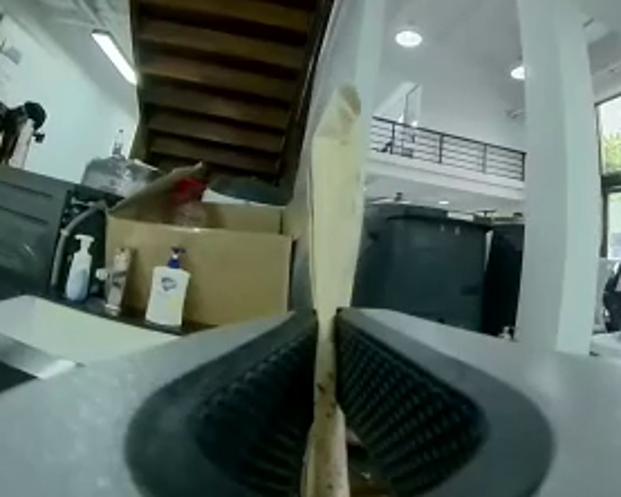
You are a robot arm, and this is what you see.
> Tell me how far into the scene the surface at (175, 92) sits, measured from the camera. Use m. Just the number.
2.303
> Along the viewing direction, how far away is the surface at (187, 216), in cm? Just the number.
118.5
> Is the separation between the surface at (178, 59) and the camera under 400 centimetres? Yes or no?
Yes
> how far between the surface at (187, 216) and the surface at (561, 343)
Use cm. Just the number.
146.1
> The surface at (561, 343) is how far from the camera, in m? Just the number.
1.135
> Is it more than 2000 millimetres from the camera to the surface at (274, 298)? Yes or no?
No
